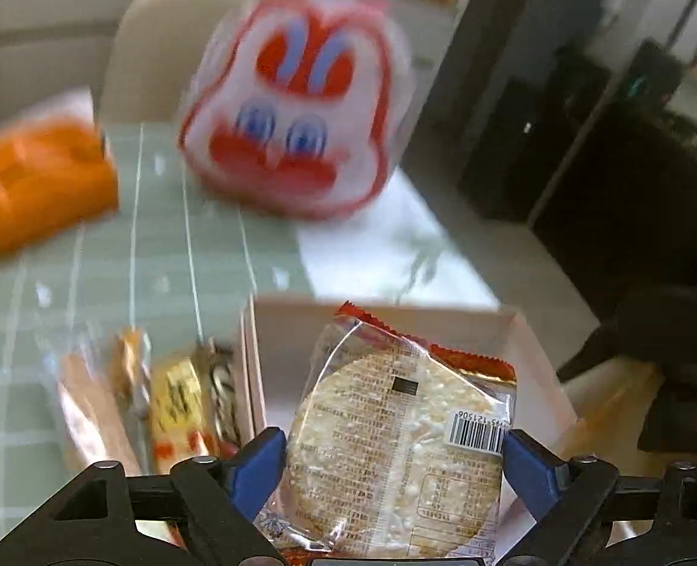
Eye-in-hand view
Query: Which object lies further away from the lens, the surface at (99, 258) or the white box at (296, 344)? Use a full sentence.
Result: Of the surface at (99, 258) and the white box at (296, 344), the camera is farther from the surface at (99, 258).
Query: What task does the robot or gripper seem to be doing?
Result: It seems to be moving a packaged snack into or out of an open box on the table.
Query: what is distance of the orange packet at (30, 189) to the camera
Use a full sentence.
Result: The orange packet at (30, 189) has a depth from the camera of 0.3m.
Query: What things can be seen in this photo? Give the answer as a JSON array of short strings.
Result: ["round crackers in a clear wrapper", "open pale box", "yellow and red snack packet", "other small wrapped snacks", "orange packet", "white and red item with a cartoon face", "table with a green checked cover", "chair back", "gripper jaws"]
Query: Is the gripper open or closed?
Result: Partly open, closed around a packet
